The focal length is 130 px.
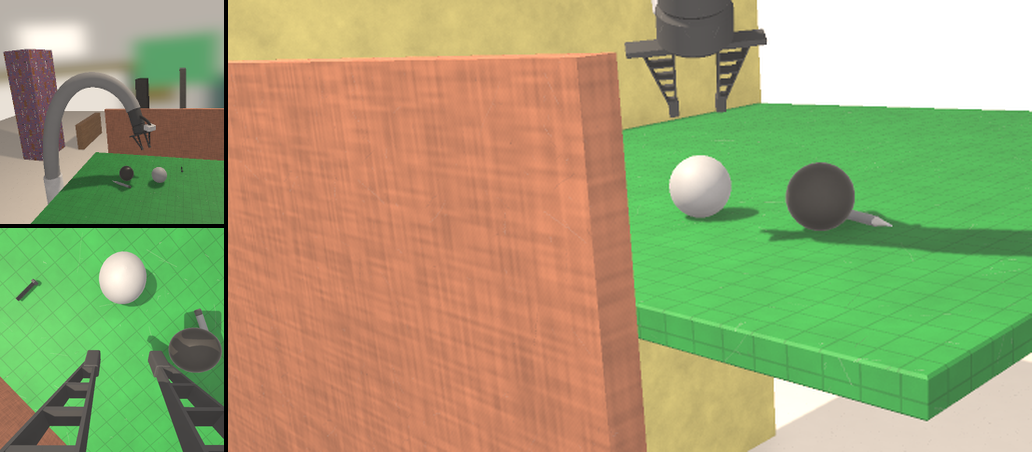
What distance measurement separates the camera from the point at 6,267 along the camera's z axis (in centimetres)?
20.7

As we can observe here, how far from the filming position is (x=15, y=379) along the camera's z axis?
21.6 cm

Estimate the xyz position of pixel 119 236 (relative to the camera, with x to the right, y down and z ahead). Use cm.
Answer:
(1.3, -17.1, 20.8)

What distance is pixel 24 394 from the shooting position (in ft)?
0.716

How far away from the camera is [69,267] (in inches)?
8.23

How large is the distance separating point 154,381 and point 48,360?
189 mm

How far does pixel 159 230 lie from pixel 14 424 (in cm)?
64.6

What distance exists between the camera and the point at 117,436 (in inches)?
8.91

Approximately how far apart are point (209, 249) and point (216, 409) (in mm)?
274

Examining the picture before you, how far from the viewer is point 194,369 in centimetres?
16.8

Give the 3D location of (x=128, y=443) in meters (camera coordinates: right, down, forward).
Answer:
(0.030, 0.189, 0.228)

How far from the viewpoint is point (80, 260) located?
209 millimetres

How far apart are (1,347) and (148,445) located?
0.310 metres

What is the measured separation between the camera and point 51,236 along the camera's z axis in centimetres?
20.6

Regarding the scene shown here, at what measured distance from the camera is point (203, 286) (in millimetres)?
216

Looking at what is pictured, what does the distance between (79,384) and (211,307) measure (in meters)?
0.259

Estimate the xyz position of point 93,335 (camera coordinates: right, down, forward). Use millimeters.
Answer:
(-31, -8, 216)
